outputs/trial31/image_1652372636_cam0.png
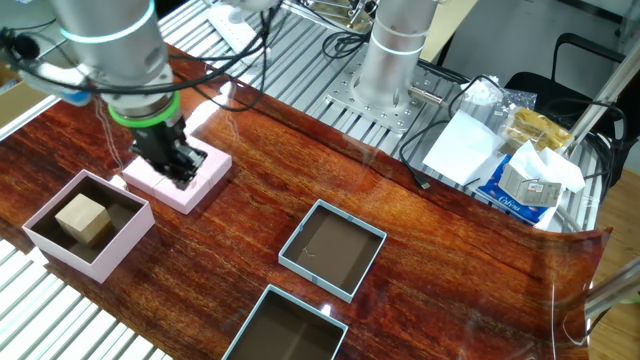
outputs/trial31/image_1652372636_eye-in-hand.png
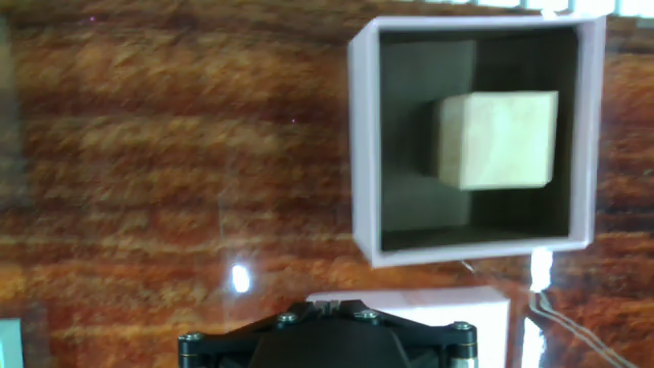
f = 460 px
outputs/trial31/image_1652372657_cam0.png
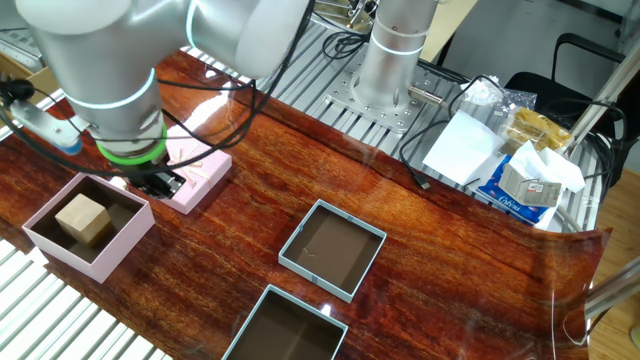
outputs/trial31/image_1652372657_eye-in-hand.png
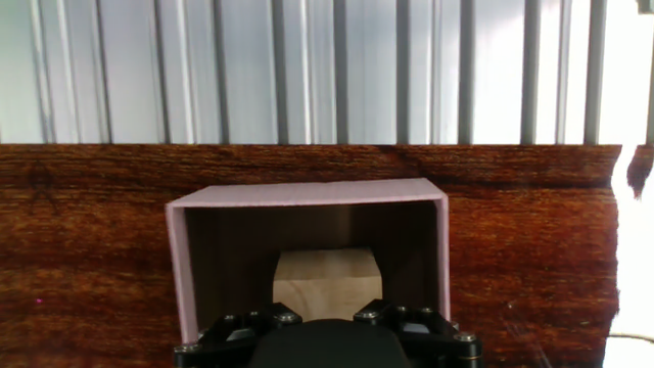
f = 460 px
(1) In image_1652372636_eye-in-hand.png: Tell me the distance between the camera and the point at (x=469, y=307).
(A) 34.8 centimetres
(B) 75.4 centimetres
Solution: A
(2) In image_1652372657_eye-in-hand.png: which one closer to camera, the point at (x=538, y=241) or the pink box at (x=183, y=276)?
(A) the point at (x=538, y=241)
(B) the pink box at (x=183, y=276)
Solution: B
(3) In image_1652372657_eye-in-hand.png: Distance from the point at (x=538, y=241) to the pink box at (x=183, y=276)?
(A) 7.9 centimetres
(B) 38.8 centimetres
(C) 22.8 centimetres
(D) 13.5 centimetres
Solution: C
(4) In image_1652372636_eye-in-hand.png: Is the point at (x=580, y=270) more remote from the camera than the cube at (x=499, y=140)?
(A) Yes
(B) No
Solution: A
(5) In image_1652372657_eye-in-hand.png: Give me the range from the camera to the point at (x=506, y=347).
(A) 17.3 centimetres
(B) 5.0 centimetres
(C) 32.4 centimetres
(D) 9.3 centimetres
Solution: C
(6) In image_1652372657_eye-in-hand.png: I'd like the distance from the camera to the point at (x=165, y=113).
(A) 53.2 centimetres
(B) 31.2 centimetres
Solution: B
